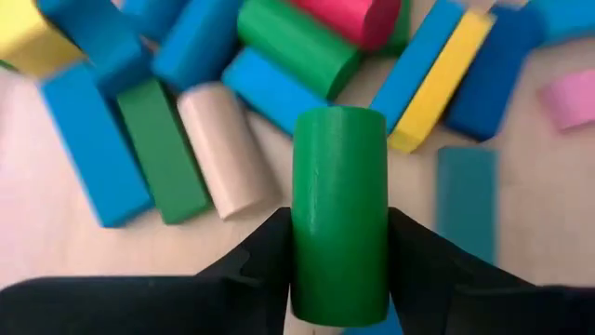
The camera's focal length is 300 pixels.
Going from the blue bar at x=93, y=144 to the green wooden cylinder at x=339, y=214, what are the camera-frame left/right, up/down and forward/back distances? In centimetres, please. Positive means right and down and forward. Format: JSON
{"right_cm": 11.7, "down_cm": 2.5, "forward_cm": -7.0}

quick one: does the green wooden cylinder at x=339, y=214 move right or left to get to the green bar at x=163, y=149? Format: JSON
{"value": "left"}

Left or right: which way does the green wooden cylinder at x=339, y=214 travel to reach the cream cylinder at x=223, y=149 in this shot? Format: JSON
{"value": "left"}

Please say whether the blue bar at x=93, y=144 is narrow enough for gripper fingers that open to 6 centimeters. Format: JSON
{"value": true}

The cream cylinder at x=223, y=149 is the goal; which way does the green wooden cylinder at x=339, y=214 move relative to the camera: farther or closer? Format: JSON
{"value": "farther"}

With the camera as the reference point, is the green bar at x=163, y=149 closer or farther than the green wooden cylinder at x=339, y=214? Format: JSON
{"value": "farther"}

